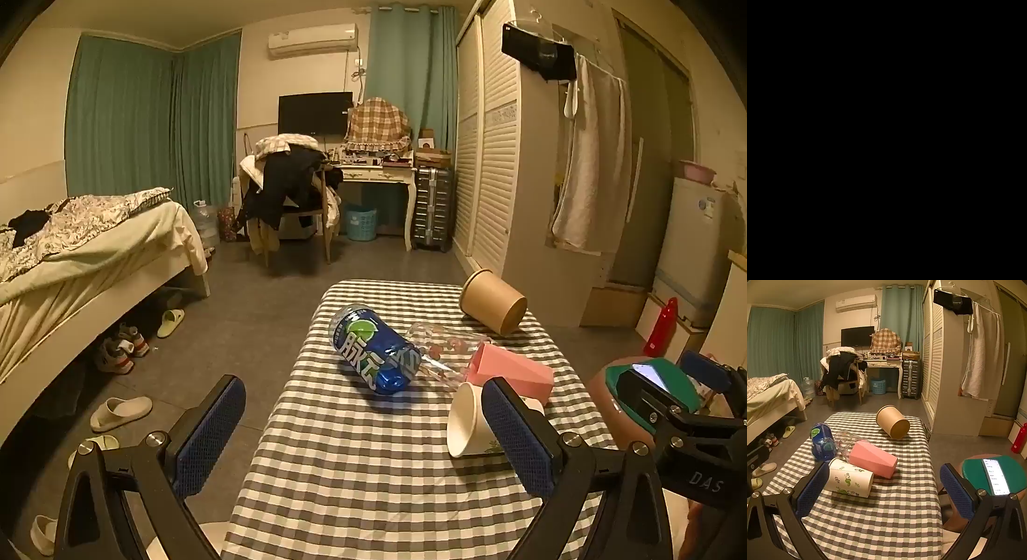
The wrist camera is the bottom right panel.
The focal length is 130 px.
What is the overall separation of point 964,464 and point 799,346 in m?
4.100

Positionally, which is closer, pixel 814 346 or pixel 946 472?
pixel 946 472

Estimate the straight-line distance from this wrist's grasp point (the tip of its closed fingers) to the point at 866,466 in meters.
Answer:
0.152

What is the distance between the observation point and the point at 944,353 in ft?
3.315

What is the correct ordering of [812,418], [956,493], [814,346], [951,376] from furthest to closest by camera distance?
[814,346], [812,418], [951,376], [956,493]

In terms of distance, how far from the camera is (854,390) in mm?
2503

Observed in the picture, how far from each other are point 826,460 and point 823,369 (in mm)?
1947

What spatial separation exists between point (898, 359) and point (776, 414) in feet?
6.714

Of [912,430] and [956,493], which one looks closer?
[956,493]

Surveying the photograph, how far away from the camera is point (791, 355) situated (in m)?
2.557

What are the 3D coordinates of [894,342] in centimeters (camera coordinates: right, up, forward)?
(14.3, 150.0, 227.0)

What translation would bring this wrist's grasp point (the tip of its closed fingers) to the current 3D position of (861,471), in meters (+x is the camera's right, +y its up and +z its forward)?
(-0.046, -0.053, 0.102)

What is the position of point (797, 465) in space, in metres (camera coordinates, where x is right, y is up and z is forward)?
(-0.246, -0.123, 0.288)

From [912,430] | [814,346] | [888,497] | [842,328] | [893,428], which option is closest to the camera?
[888,497]

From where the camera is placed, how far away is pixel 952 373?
1080 millimetres

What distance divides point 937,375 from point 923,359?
1.123 meters

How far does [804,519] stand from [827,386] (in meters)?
2.081

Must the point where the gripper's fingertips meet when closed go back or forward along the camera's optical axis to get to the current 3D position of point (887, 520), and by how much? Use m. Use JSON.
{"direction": "forward", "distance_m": 0.058}

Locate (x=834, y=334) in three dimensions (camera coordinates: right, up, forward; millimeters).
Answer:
(-1198, 1981, 2428)

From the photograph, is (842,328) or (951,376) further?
(842,328)

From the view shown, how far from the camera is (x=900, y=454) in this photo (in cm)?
35.4

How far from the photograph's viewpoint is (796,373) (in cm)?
290.8

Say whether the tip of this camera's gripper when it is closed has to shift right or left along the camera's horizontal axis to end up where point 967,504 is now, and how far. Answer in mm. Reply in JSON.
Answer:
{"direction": "right", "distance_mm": 49}

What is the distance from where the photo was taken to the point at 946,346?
98.1 cm

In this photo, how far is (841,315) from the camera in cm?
220.5

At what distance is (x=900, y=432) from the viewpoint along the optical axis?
415mm

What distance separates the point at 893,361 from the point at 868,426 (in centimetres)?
199.9
